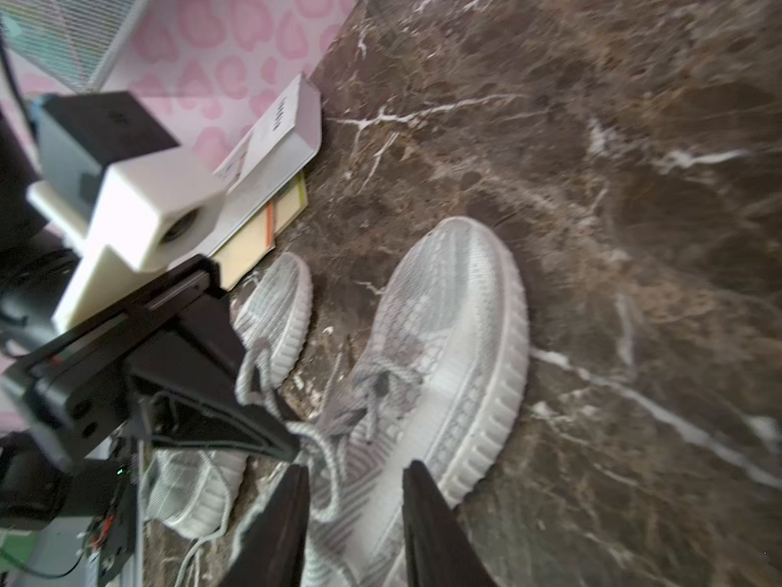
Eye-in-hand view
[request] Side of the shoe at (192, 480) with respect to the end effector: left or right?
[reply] Left.
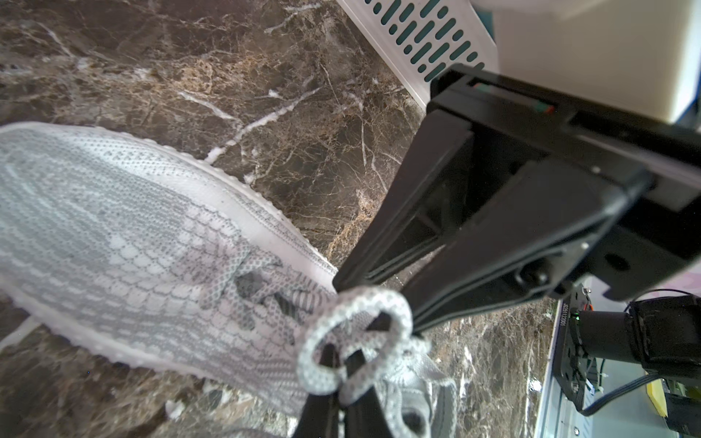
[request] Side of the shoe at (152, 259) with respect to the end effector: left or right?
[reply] Left.
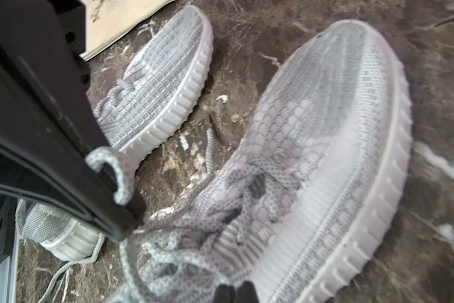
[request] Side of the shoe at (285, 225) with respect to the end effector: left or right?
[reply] Right.
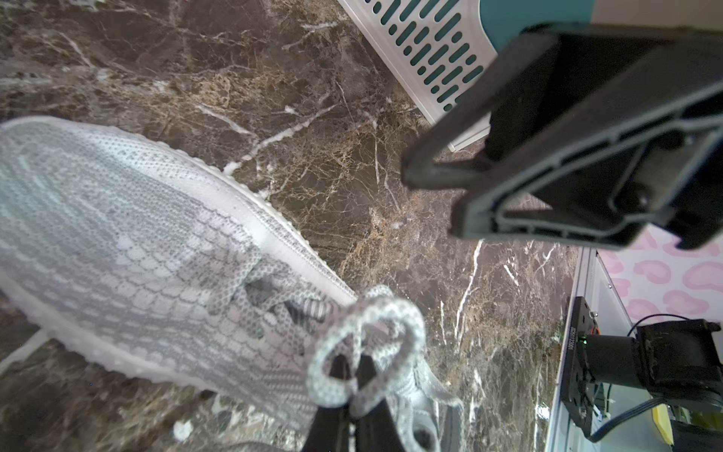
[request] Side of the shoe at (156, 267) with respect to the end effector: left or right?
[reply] Left.
